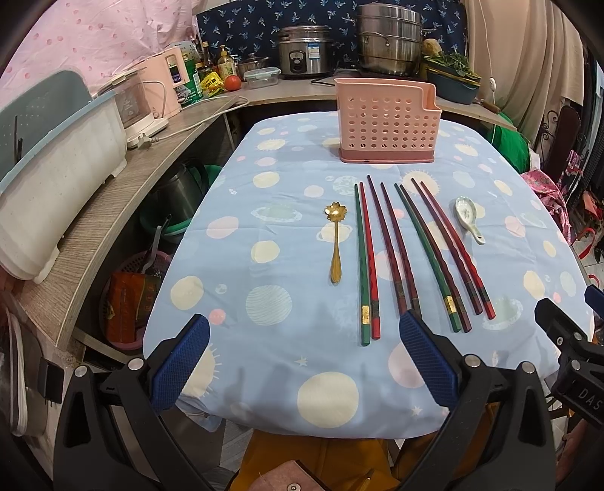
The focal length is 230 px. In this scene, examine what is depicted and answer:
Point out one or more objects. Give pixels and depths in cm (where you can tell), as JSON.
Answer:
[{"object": "wooden counter", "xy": [94, 212]}, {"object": "blue planet-print cloth", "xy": [272, 234], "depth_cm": 29.5}, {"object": "white tub", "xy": [49, 189]}, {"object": "white ceramic spoon", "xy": [468, 219], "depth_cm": 27.3}, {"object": "gold flower spoon", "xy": [335, 242], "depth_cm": 27.6}, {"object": "pink perforated utensil holder", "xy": [387, 123], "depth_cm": 32.7}]

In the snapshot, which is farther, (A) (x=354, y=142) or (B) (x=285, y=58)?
(B) (x=285, y=58)

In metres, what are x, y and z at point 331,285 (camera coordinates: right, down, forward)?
(0.030, 0.042, 0.240)

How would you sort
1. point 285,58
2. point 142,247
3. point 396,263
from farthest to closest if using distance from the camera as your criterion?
point 285,58
point 142,247
point 396,263

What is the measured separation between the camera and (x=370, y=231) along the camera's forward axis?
0.909ft

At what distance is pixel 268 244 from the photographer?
0.934 feet

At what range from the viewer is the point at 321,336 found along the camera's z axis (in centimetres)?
20.5

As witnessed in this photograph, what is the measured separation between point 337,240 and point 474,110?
0.853 metres

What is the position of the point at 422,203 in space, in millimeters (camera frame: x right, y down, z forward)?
(176, -61, 306)

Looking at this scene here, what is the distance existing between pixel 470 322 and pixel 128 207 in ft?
1.539

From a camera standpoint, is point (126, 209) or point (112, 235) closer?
point (112, 235)

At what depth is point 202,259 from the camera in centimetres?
28.0

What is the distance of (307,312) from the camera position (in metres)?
0.222

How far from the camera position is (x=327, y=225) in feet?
0.968

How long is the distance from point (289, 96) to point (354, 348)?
71.0cm

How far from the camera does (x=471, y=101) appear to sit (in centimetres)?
60.1

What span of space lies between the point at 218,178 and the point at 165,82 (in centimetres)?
49.5

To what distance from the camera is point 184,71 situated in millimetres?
528
